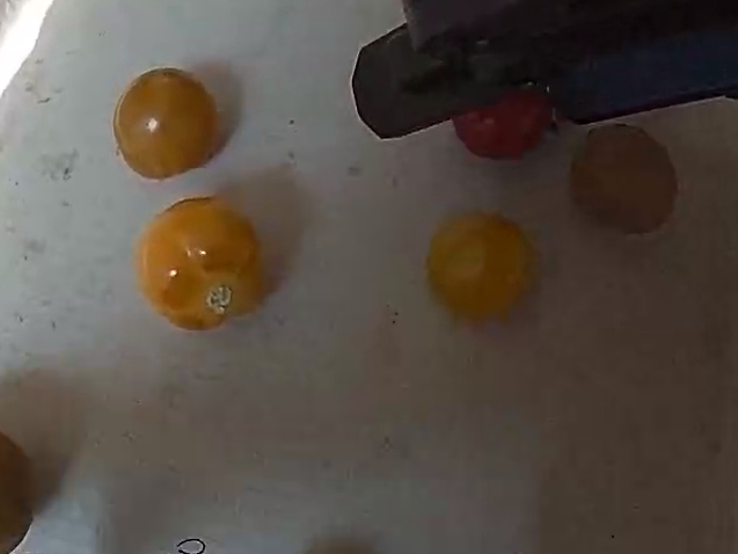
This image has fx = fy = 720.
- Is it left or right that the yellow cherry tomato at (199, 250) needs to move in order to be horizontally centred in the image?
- right
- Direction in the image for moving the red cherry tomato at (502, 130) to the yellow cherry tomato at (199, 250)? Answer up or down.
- down
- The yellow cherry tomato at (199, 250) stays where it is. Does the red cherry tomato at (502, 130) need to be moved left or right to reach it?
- left
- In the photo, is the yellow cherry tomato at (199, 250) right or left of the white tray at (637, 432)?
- left
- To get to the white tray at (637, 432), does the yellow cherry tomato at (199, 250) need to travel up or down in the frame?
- down
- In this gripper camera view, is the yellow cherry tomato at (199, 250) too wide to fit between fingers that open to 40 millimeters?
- nope
